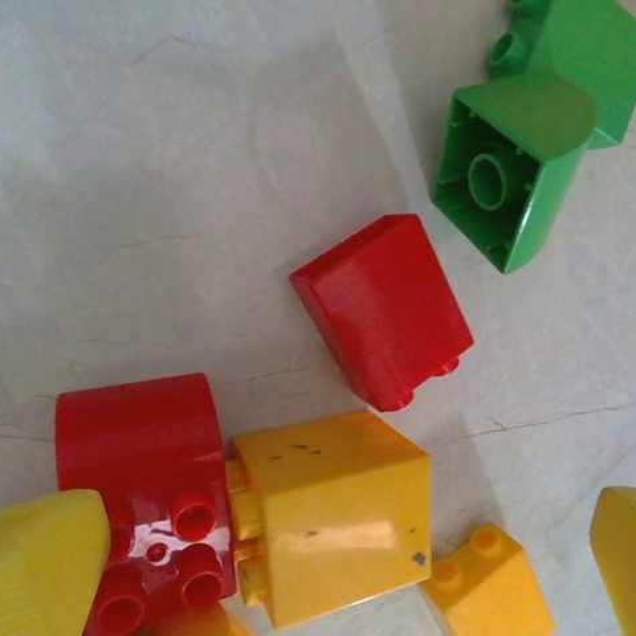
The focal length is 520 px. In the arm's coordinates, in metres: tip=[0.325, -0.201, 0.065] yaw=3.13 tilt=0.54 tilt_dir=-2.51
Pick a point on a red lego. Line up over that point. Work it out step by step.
Red lego: at (376, 297)
Spot straight below the gripper: (317, 483)
Gap right in the picture: about 0.022 m
Gap up in the picture: about 0.035 m
Picture right, in the arm's axes = (cos(yaw), sin(yaw)) = (cos(3.13), sin(3.13)) = (-1.000, 0.012)
Picture up, in the arm's axes = (-sin(yaw), cos(yaw)) = (-0.012, -1.000)
Move = gap right * picture right + gap up * picture up = 0.022 * (-1.000, 0.012) + 0.035 * (-0.012, -1.000) = (-0.022, -0.035) m
New position = tip + move = (0.325, -0.201) + (-0.022, -0.035) = (0.303, -0.236) m
Length of the move = sqrt((-0.022)^2 + (-0.035)^2) = 0.041 m
Lined up already (within 0.02 m)? 0.041 >= 0.02, so no
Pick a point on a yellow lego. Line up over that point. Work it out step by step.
Yellow lego: at (327, 493)
Spot straight below the gripper: (317, 483)
Gap right in the picture: about 0.002 m
Gap up in the picture: about -0.002 m
Picture right, in the arm's axes = (cos(yaw), sin(yaw)) = (cos(3.13), sin(3.13)) = (-1.000, 0.012)
Picture up, in the arm's axes = (-sin(yaw), cos(yaw)) = (-0.012, -1.000)
Move = gap right * picture right + gap up * picture up = 0.002 * (-1.000, 0.012) + (-0.002) * (-0.012, -1.000) = (-0.002, 0.002) m
New position = tip + move = (0.325, -0.201) + (-0.002, 0.002) = (0.323, -0.199) m
Length of the move = sqrt((-0.002)^2 + 0.002^2) = 0.003 m
Lined up already (within 0.02 m)? 0.003 < 0.02, so yes
